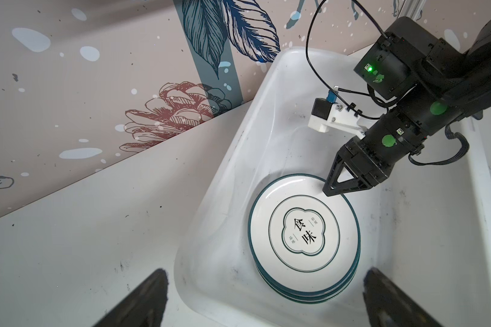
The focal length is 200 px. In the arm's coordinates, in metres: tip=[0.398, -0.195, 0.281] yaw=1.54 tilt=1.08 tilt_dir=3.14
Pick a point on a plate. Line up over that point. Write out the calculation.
Plate: at (303, 225)
Spot straight below the gripper: (271, 302)
Gap right in the image ≈ 0.058 m
Gap up in the image ≈ 0.105 m
Image right, in the arm's axes = (cos(yaw), sin(yaw)) = (cos(1.54), sin(1.54)) = (0.031, 1.000)
Image up, in the arm's axes = (-sin(yaw), cos(yaw)) = (-1.000, 0.031)
Move = gap right × image right + gap up × image up = 0.058 × (0.031, 1.000) + 0.105 × (-1.000, 0.031) = (-0.103, 0.061) m
New position = tip + move = (0.398, -0.195) + (-0.103, 0.061) = (0.295, -0.134) m
Distance to move = √((-0.103)² + 0.061²) = 0.120 m
Lined up before the move (within 0.02 m)? 0.120 ≥ 0.02, so no
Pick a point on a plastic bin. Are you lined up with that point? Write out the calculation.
Plastic bin: at (438, 216)
Spot straight below the gripper: (271, 302)
Gap right in the image ≈ 0.237 m
Gap up in the image ≈ 0.089 m
Image right, in the arm's axes = (cos(yaw), sin(yaw)) = (cos(1.54), sin(1.54)) = (0.031, 1.000)
Image up, in the arm's axes = (-sin(yaw), cos(yaw)) = (-1.000, 0.031)
Move = gap right × image right + gap up × image up = 0.237 × (0.031, 1.000) + 0.089 × (-1.000, 0.031) = (-0.082, 0.240) m
New position = tip + move = (0.398, -0.195) + (-0.082, 0.240) = (0.316, 0.045) m
Distance to move = √((-0.082)² + 0.240²) = 0.254 m
Lined up (within 0.02 m)? 0.254 ≥ 0.02, so no
